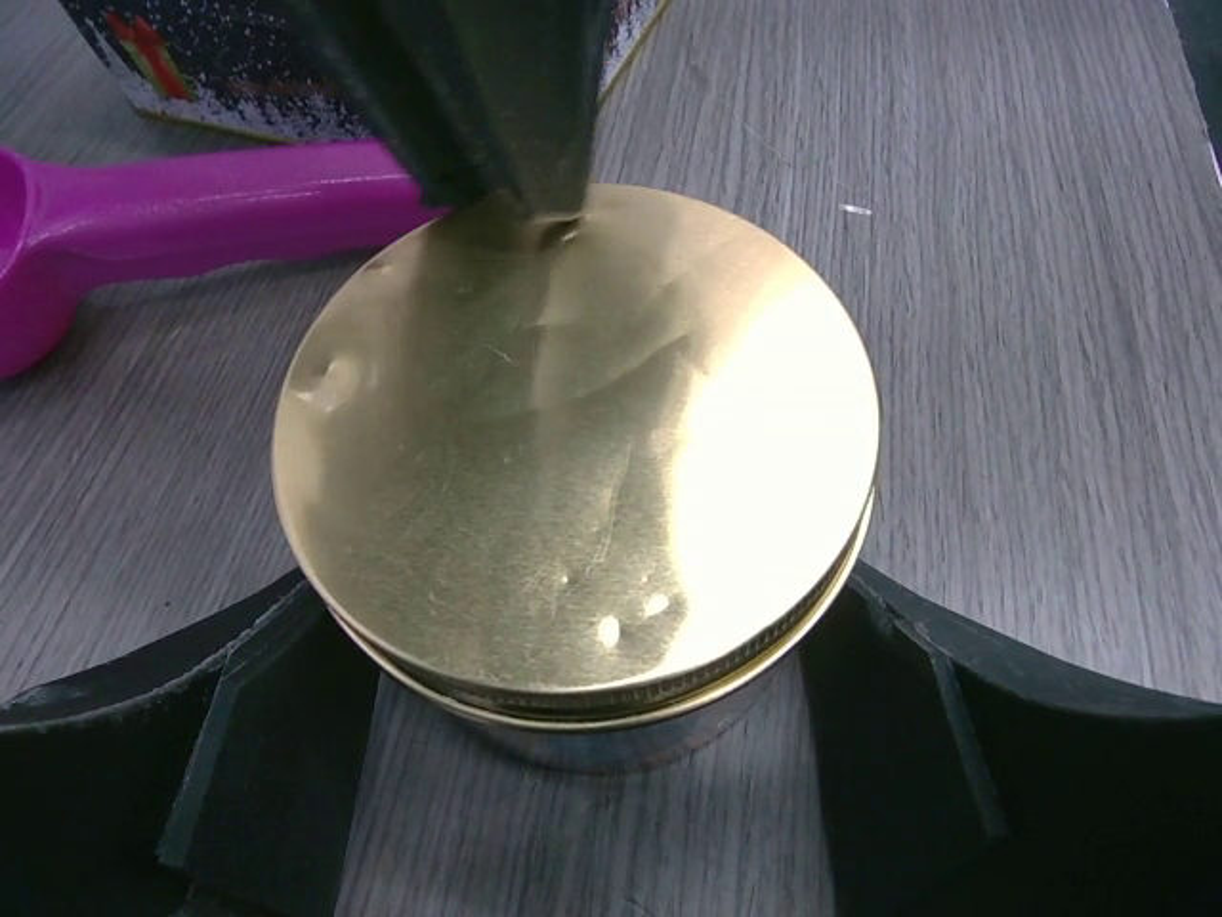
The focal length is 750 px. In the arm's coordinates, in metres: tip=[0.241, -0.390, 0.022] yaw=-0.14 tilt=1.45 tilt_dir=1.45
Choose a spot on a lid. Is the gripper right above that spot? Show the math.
Lid: pixel (575, 457)
Spot straight below the gripper: (595, 554)
Error right in the picture ~ 0.005 m (measured in the arm's xy plane; from this camera angle, the point appears left of the landing spot)
Error up in the picture ~ -0.016 m (measured in the arm's xy plane; from this camera angle, the point appears above the landing spot)
Picture right, in the arm's axes = (cos(yaw), sin(yaw)) = (cos(-0.14), sin(-0.14)) = (0.990, -0.140)
Picture up, in the arm's axes = (-sin(yaw), cos(yaw)) = (0.140, 0.990)
Move = error right * picture right + error up * picture up = 0.005 * (0.990, -0.140) + (-0.016) * (0.140, 0.990) = (0.003, -0.017) m
New position = tip + move = (0.241, -0.390) + (0.003, -0.017) = (0.244, -0.407) m
Length of the move = sqrt(0.003**2 + (-0.017)**2) = 0.017 m
Lined up (within 0.02 m)? 0.017 < 0.02, so yes
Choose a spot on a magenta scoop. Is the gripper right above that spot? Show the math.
Magenta scoop: pixel (83, 230)
Spot straight below the gripper: (595, 554)
Error right in the picture ~ -0.118 m
Error up in the picture ~ 0.075 m
Picture right, in the arm's axes = (cos(yaw), sin(yaw)) = (cos(-0.14), sin(-0.14)) = (0.990, -0.140)
Picture up, in the arm's axes = (-sin(yaw), cos(yaw)) = (0.140, 0.990)
Move = error right * picture right + error up * picture up = -0.118 * (0.990, -0.140) + 0.075 * (0.140, 0.990) = (-0.106, 0.091) m
New position = tip + move = (0.241, -0.390) + (-0.106, 0.091) = (0.135, -0.299) m
Length of the move = sqrt((-0.106)**2 + 0.091**2) = 0.140 m
Lined up (within 0.02 m)? 0.140 >= 0.02, so no
